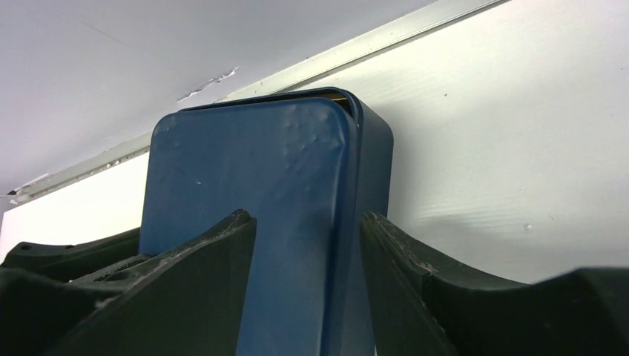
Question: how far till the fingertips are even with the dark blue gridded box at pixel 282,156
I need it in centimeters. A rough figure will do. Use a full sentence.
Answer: Along the gripper's pointing direction, the dark blue gridded box at pixel 282,156 lies ahead of the fingertips by 5 cm.

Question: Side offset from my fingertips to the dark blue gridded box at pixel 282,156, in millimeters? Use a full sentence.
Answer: Measured sideways from the fingers, the position of the dark blue gridded box at pixel 282,156 is 14 mm left.

